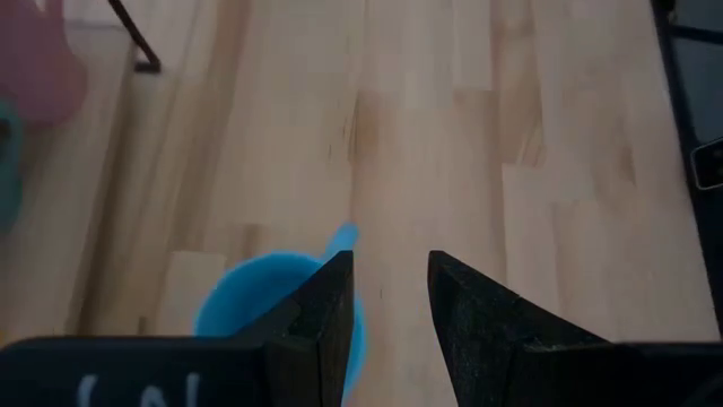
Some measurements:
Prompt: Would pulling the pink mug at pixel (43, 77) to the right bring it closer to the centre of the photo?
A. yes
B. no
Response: A

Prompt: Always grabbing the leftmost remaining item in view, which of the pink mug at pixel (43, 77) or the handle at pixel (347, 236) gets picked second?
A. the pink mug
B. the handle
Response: B

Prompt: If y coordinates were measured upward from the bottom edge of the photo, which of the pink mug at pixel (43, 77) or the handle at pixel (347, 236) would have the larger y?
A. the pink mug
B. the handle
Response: A

